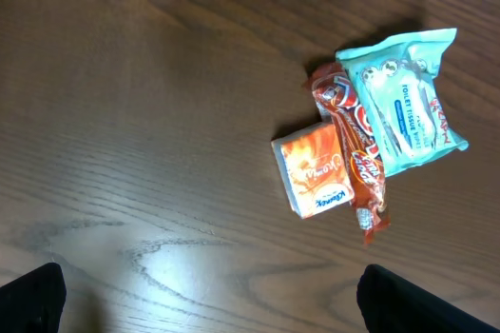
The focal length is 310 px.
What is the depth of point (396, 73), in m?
0.250
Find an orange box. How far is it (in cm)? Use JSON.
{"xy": [308, 152], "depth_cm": 25.9}
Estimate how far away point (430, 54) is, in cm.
25.4
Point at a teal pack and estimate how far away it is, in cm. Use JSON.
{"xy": [393, 67], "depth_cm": 25.1}
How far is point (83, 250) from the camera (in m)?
0.287
